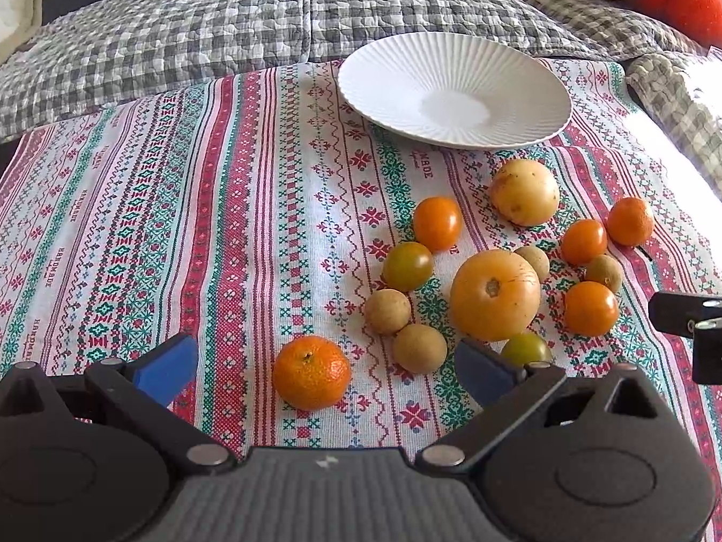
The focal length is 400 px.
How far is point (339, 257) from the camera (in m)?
0.256
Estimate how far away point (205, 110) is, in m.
0.386
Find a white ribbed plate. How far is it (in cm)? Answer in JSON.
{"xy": [453, 93], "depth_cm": 36.1}
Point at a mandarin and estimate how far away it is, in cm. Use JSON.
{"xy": [312, 372], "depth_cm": 18.0}
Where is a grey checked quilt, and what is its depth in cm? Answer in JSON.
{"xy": [242, 19], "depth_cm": 41.7}
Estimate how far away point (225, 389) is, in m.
0.208
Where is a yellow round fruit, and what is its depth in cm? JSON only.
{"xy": [525, 191], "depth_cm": 24.3}
